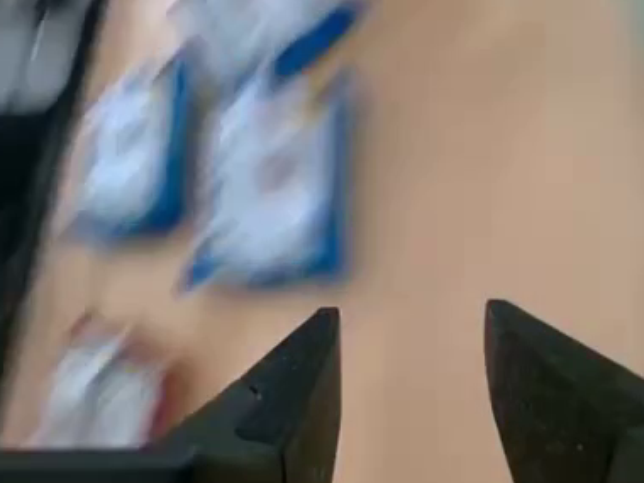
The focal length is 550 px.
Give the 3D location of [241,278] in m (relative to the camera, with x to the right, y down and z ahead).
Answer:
(-0.050, 0.024, 0.351)

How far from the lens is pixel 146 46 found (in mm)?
528

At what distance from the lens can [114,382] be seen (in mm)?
362

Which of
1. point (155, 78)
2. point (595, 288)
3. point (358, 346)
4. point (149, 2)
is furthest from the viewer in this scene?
point (149, 2)

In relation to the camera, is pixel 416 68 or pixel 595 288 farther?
pixel 416 68

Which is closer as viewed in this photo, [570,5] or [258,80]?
[570,5]

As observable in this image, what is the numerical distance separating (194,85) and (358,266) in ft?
0.690

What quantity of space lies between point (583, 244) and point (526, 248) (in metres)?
0.029

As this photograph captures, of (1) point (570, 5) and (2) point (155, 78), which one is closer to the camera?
(1) point (570, 5)

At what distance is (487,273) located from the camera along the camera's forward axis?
0.970ft

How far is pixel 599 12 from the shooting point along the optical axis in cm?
30.8

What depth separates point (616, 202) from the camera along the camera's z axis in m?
0.273

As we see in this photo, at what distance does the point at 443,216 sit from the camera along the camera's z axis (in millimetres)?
320

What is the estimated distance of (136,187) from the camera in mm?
403

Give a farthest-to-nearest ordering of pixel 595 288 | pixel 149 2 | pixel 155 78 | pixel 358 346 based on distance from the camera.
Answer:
pixel 149 2, pixel 155 78, pixel 358 346, pixel 595 288

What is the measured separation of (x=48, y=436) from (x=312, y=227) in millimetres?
232

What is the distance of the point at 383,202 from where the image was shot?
343 millimetres

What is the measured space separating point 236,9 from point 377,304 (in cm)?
25.2

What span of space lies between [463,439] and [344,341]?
89 mm

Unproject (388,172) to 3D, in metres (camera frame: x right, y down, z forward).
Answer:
(0.043, -0.044, 0.348)

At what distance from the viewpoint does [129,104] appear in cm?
43.5

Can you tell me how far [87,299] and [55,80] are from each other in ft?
0.851

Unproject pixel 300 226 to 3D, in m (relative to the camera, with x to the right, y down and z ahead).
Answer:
(-0.012, -0.009, 0.333)
